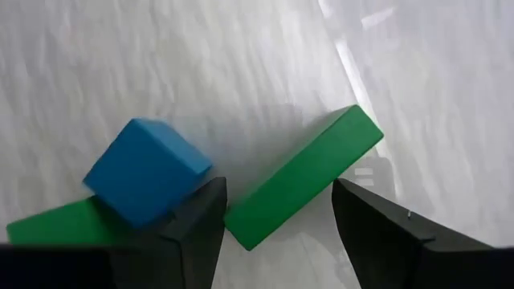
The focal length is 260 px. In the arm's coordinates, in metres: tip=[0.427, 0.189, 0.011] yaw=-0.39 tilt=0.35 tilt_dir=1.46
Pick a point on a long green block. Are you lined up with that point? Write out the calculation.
Long green block: at (305, 173)
Going straight down, the gripper lands at: (282, 189)
Gap right in the image ≈ 0.008 m
Gap up in the image ≈ 0.010 m
Image right, in the arm's axes = (cos(yaw), sin(yaw)) = (cos(-0.39), sin(-0.39)) = (0.925, -0.380)
Image up, in the arm's axes = (-sin(yaw), cos(yaw)) = (0.380, 0.925)
Move = gap right · image right + gap up · image up = 0.008 · (0.925, -0.380) + 0.010 · (0.380, 0.925) = (0.011, 0.006) m
Target = tip + move = (0.427, 0.189) + (0.011, 0.006) = (0.438, 0.195) m
Distance to move = √(0.011² + 0.006²) = 0.013 m
Lined up (within 0.02 m)? 0.013 < 0.02, so yes
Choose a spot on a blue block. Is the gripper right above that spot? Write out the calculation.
Blue block: at (144, 168)
Going straight down, the gripper lands at: (282, 189)
Gap right in the image ≈ -0.047 m
Gap up in the image ≈ 0.012 m
Image right, in the arm's axes = (cos(yaw), sin(yaw)) = (cos(-0.39), sin(-0.39)) = (0.925, -0.380)
Image up, in the arm's axes = (-sin(yaw), cos(yaw)) = (0.380, 0.925)
Move = gap right · image right + gap up · image up = -0.047 · (0.925, -0.380) + 0.012 · (0.380, 0.925) = (-0.039, 0.029) m
Target = tip + move = (0.427, 0.189) + (-0.039, 0.029) = (0.388, 0.218) m
Distance to move = √((-0.039)² + 0.029²) = 0.049 m
Lined up (within 0.02 m)? 0.049 ≥ 0.02, so no
